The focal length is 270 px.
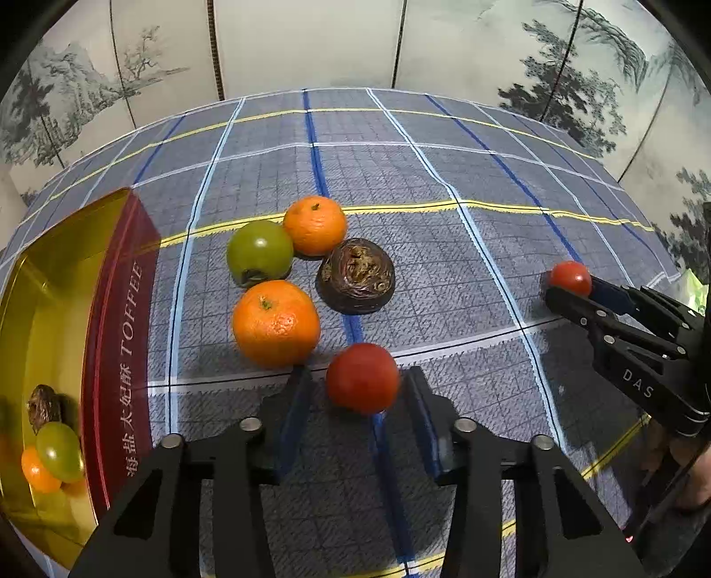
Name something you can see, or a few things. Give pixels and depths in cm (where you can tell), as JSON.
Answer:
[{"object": "green tomato", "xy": [259, 252], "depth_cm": 12.6}, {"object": "dark brown fruit", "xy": [356, 276], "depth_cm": 12.8}, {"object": "open toffee tin", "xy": [120, 338]}]

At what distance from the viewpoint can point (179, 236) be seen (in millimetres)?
166

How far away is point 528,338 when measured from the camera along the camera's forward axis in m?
0.142

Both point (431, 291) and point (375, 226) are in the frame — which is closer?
point (431, 291)

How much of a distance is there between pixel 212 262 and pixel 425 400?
0.483 feet

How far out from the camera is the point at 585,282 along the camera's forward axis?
0.448 feet

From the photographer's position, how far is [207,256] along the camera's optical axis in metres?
0.158

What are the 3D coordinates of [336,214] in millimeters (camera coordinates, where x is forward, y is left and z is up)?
(147, 11, 48)

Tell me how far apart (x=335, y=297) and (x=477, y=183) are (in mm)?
184

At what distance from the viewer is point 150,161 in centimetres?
22.8

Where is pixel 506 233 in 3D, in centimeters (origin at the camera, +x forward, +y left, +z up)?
(18.7, -11.8, 5.3)

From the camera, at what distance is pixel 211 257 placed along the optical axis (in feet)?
0.518

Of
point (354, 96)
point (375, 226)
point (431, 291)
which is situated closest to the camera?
point (431, 291)

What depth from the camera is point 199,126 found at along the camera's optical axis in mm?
271

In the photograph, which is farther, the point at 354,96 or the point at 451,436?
the point at 354,96

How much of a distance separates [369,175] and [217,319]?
0.524 ft

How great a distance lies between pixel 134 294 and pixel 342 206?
149 mm

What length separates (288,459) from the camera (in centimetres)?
7.1
